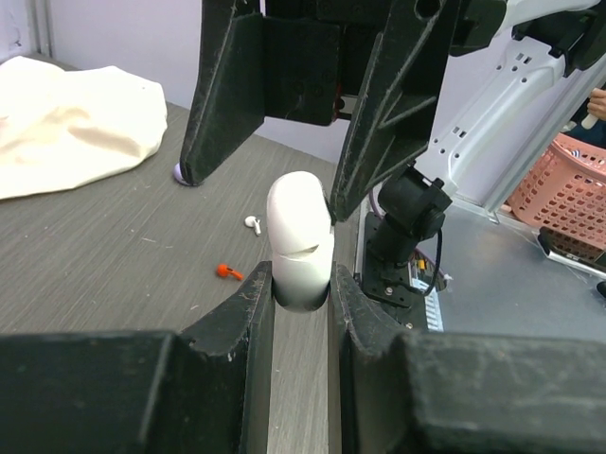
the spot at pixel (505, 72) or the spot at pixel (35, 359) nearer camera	The spot at pixel (35, 359).
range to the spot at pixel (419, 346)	3.4 centimetres.
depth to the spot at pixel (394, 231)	51.6 centimetres.
